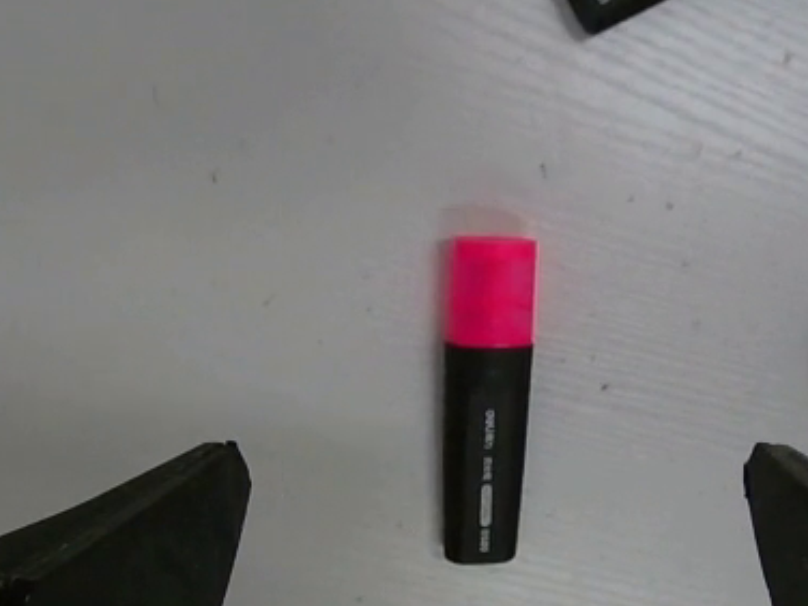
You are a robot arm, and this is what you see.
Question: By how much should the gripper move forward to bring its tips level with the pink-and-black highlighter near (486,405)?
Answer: The pink-and-black highlighter near (486,405): 72 mm.

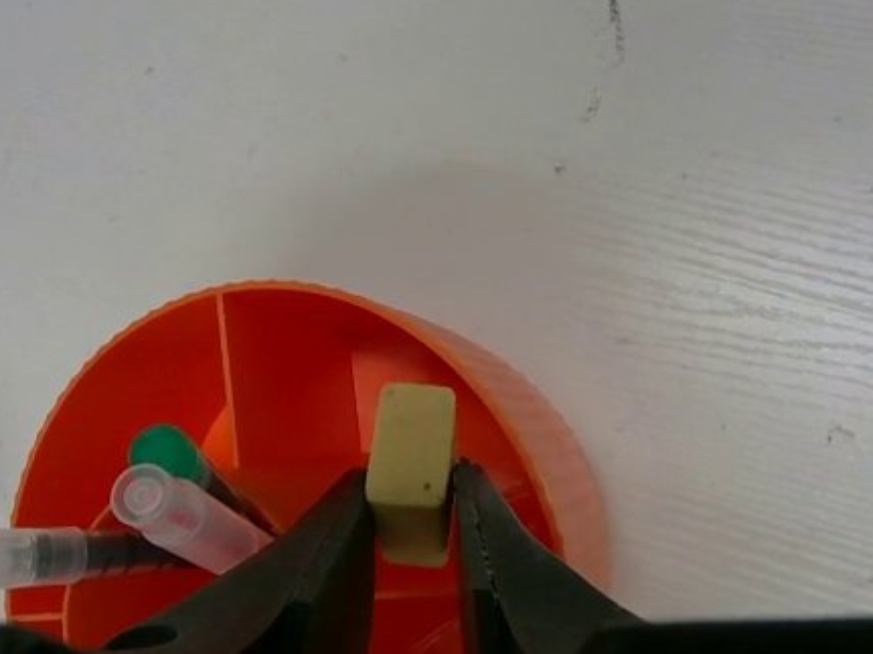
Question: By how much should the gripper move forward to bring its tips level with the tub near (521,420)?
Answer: The tub near (521,420): 27 mm.

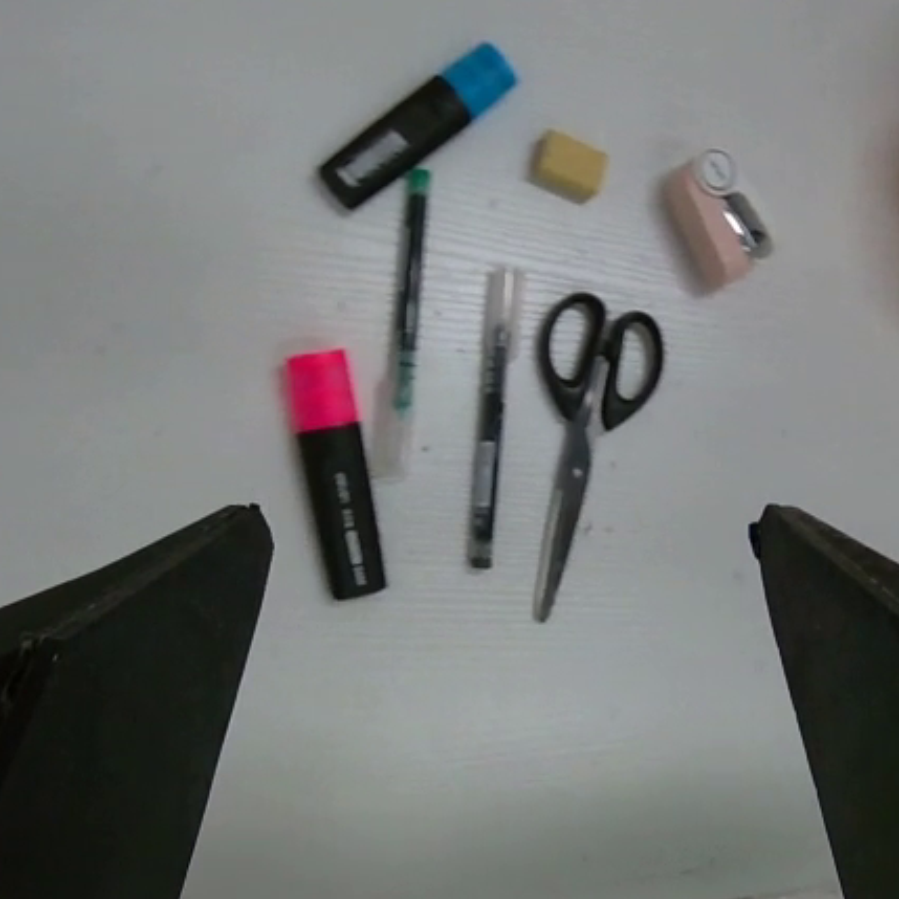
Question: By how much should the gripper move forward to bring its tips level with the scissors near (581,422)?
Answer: The scissors near (581,422): 171 mm.

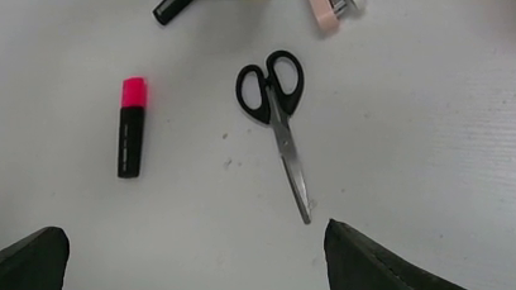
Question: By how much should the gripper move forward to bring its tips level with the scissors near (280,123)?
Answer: The scissors near (280,123): 229 mm.

